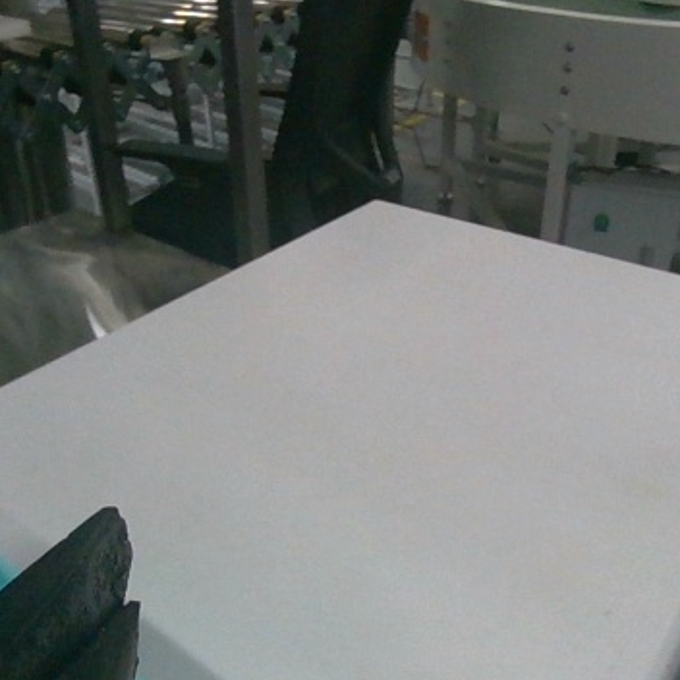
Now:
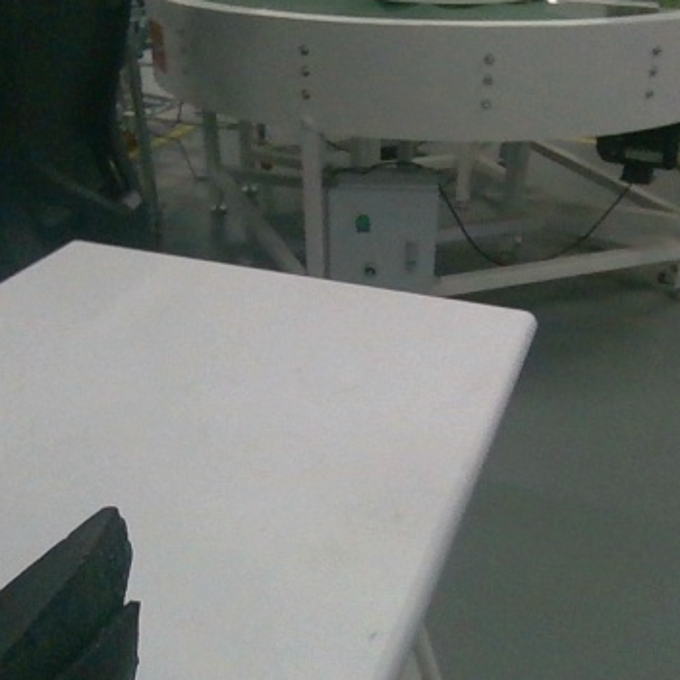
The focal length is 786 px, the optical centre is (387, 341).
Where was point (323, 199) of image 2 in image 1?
[565, 195]
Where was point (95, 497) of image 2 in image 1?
[422, 410]
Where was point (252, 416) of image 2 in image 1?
[553, 365]
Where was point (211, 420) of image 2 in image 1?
[516, 363]
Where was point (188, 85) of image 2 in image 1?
[446, 75]
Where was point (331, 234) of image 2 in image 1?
[567, 230]
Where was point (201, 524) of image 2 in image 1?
[519, 446]
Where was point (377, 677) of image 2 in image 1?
out of view
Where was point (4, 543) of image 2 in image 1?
[352, 433]
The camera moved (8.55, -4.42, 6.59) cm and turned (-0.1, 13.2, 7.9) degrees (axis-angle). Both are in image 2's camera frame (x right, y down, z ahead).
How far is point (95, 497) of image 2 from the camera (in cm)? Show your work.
Match in image 1: (422, 410)
Lens distortion: small
Corrected for the turn = (422, 410) rotated by (0.1, -13.2, -7.9) degrees = (249, 417)
Disparity in x = 249 - 95 = 154 px
Pixels from centre = 249 - 387 = -138 px
Depth = (focal length × move right - pixels from centre × move ahead) / disparity = (786 × 8.55 - (-138) × 6.59) / 154 = (6720.3 - (-909.42)) / 154 = 7629.72 / 154 = 49.5 cm
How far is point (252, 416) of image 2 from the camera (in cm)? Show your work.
Match in image 1: (553, 365)
Lens distortion: small
Corrected for the turn = (553, 365) rotated by (0.1, -13.2, -7.9) degrees = (372, 353)
Disparity in x = 372 - 252 = 120 px
Pixels from centre = 372 - 387 = -15 px
Depth = (focal length × move right - pixels from centre × move ahead) / disparity = (786 × 8.55 - (-15) × 6.59) / 120 = (6720.3 - (-98.85)) / 120 = 6819.15 / 120 = 56.8 cm
